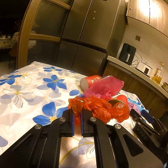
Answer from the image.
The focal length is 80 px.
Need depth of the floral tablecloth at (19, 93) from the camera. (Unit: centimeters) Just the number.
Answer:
17.2
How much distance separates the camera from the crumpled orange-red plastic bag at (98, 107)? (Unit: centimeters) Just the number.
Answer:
12.4
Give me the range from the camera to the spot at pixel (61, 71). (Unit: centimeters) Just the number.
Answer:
41.2
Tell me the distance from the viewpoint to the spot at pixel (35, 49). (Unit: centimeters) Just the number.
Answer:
85.6
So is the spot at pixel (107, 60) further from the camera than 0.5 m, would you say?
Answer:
yes
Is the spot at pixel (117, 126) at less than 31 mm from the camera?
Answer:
no
